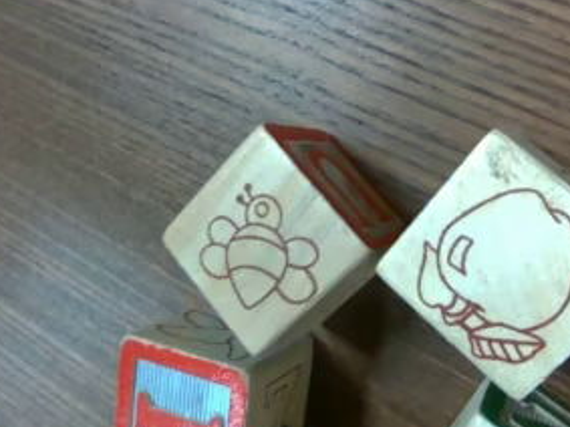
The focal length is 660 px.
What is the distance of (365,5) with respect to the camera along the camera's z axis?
13.3 cm

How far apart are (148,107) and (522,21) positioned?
0.086 m

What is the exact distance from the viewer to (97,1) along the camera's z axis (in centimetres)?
16.2

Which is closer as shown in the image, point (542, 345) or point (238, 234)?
point (542, 345)

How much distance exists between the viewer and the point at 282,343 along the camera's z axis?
4.68 inches

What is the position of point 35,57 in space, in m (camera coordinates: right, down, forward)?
(-0.066, -0.041, 0.173)

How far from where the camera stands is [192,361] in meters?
0.122

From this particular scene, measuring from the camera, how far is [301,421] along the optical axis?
0.143m

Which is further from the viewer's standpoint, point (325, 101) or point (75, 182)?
point (75, 182)

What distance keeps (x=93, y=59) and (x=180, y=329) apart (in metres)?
0.074

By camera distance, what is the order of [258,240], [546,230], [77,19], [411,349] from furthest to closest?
[77,19] → [411,349] → [258,240] → [546,230]

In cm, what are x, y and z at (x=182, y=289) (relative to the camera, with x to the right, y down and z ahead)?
(-2.5, 1.8, 15.8)

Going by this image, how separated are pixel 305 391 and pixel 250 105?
0.064 meters

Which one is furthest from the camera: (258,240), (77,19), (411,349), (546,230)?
(77,19)

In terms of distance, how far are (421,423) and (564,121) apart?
6.6 centimetres

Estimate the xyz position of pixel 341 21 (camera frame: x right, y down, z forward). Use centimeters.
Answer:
(1.2, -4.0, 13.5)

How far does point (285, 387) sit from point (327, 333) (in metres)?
0.017

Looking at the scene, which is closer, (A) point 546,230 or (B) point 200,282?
(A) point 546,230

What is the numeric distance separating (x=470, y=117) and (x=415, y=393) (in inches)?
2.25

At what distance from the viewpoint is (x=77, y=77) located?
16.7cm

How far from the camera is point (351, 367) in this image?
0.140 metres

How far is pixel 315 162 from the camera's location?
0.118 m

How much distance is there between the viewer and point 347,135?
13.7 centimetres
